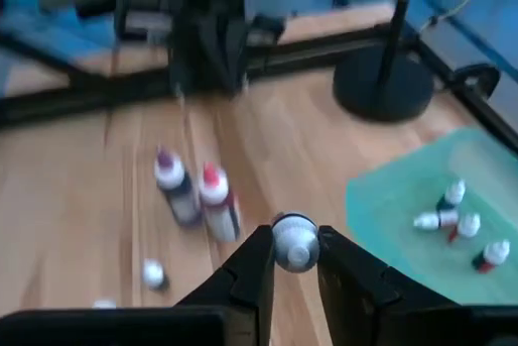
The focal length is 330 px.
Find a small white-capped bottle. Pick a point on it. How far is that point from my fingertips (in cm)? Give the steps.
Where the fingertips would meet: pixel (295, 238), depth ≈ 10.9 cm
Small white-capped bottle: pixel (293, 242), depth ≈ 9.8 cm
Forward = object depth - fingertip depth = 9.8 - 10.9 = -1.1 cm
Right of the fingertips ≈ -0.1 cm
Down from the fingertips ≈ -0.1 cm
Straight-line distance = √(forward² + right² + down²) = √((-1.1)² + (-0.1)² + (-0.1)²) = 1.1 cm
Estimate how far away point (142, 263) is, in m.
0.362
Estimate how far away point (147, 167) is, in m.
0.446
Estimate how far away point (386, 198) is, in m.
0.400
